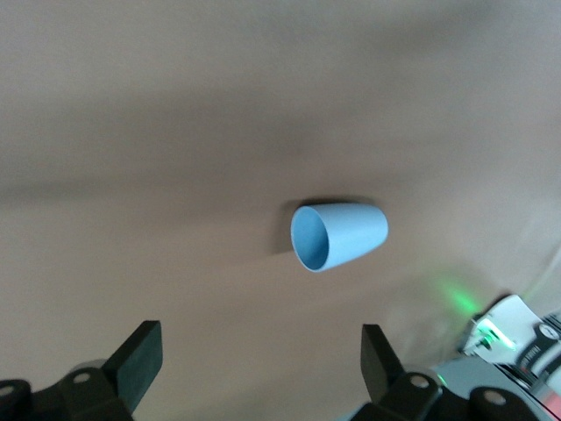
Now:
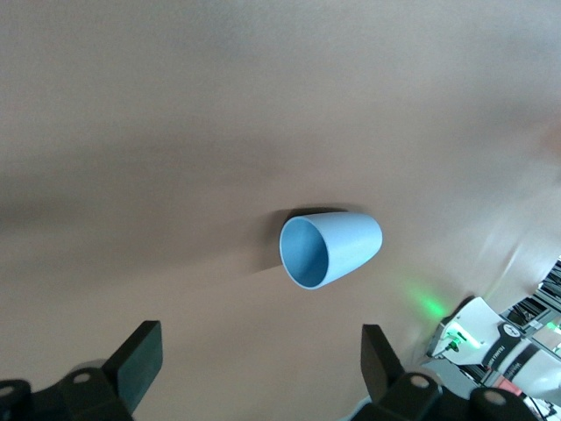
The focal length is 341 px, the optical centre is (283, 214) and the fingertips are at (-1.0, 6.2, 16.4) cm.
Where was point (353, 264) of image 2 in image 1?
[356, 252]
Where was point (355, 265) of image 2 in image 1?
[358, 253]
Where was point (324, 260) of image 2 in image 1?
[326, 247]
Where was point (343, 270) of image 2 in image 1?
[345, 257]
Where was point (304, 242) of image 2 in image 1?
[314, 230]
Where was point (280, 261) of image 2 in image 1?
[291, 246]
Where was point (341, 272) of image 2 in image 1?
[343, 258]
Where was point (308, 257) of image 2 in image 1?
[315, 243]
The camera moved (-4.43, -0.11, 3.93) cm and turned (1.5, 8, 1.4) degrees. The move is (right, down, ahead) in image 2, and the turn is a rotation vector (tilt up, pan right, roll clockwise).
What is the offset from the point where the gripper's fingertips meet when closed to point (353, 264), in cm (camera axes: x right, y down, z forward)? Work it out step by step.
Same point in image 1: (356, 252)
Lens distortion: small
With the camera's turn undone = (356, 252) rotated by (-1.5, -8, -1.4) degrees = (308, 259)
Shift in x = 308 − 353 = -45 px
Pixels from centre = 308 − 283 = 25 px
Depth = (focal length × move right − pixels from centre × move ahead) ÷ shift = (341 × (-4.43) − 25 × 3.93) ÷ (-45) = (-1510.63 − 98.25) ÷ (-45) = -1608.88 ÷ (-45) = 35.8 cm
Right of the camera = (x − centre x) × depth ÷ focal length = (353 − 283) × 35.8 ÷ 341 = 7.3 cm
Down from the camera = (y − centre y) × depth ÷ focal length = (264 − 214) × 35.8 ÷ 341 = 5.2 cm
Offset = (right, down, depth) − fingertips = (7.3, 5.2, 35.8) − (-1.0, 6.2, 16.4) = (8.3, -1.0, 19.4) cm
If I closed now, would that point be between the fingertips? no
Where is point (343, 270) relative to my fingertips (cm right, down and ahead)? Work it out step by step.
Same point in image 1: (345, 257)
Lens distortion: small
With the camera's turn undone = (345, 257) rotated by (-1.5, -8, -1.4) degrees = (298, 264)
Shift in x = 298 − 343 = -45 px
Pixels from centre = 298 − 283 = 15 px
Depth = (focal length × move right − pixels from centre × move ahead) ÷ shift = (341 × (-4.43) − 15 × 3.93) ÷ (-45) = (-1510.63 − 58.95) ÷ (-45) = -1569.58 ÷ (-45) = 34.9 cm
Right of the camera = (x − centre x) × depth ÷ focal length = (343 − 283) × 34.9 ÷ 341 = 6.1 cm
Down from the camera = (y − centre y) × depth ÷ focal length = (270 − 214) × 34.9 ÷ 341 = 5.7 cm
Offset = (right, down, depth) − fingertips = (6.1, 5.7, 34.9) − (-1.0, 6.2, 16.4) = (7.1, -0.5, 18.5) cm
If I closed now, would that point be between the fingertips? no
